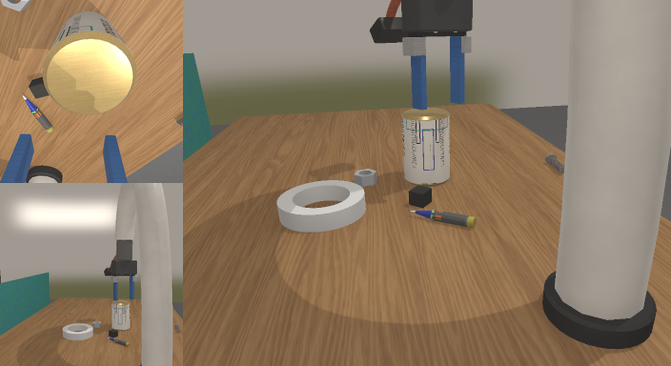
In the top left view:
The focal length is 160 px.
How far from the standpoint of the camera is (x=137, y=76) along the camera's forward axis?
0.25 metres

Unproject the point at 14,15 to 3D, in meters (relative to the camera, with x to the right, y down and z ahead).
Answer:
(-0.097, -0.095, 0.191)

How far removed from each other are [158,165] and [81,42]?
2.17 m

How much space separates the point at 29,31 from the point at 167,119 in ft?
0.91

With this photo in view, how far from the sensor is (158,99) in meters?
0.27

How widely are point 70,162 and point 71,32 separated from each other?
1.097 feet

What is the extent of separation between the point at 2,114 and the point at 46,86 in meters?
0.21

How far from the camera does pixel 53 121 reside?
293 millimetres

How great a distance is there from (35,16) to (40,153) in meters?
0.28

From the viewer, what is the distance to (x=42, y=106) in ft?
0.89

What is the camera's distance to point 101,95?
0.13 metres

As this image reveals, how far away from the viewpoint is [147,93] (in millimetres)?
265

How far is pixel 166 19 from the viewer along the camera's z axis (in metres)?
0.20

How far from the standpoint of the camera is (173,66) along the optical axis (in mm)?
240

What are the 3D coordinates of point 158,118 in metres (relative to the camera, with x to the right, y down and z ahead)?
(0.123, 0.049, 0.297)

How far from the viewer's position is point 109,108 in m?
0.14

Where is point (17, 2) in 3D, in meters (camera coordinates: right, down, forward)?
(-0.088, -0.106, 0.182)
